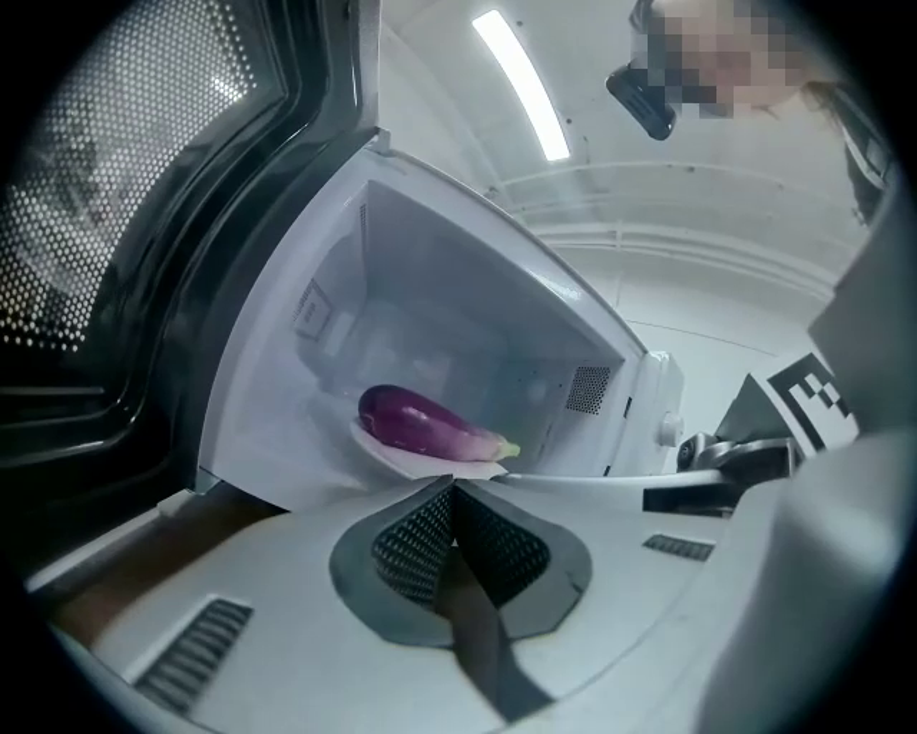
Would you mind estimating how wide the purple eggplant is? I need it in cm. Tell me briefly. Best guess: 3.8 cm.
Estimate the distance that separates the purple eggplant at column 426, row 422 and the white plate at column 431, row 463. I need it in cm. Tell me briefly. About 3.2 cm.
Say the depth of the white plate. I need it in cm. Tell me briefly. Estimated at 15.1 cm.
